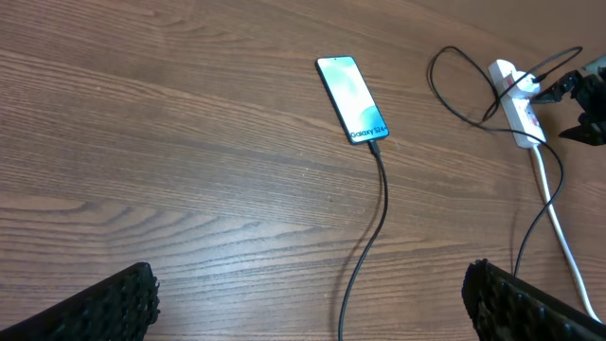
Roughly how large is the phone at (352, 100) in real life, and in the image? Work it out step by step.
Actual size ≈ 15.6 cm
Opposite edges: (332, 56), (371, 140)
Size in the image = sqrt((371 - 332)^2 + (140 - 56)^2) = 93 px
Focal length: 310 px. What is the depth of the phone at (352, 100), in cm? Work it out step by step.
Distance from the camera = focal length * actual size / size in the image = 310 * 15.6 / 93 = 52.0 cm
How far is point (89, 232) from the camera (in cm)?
30.5
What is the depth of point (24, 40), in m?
0.352
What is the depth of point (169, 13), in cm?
43.6
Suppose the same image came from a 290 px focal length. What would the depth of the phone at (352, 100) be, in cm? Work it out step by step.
Distance from the camera = focal length * actual size / size in the image = 290 * 15.6 / 93 = 48.6 cm
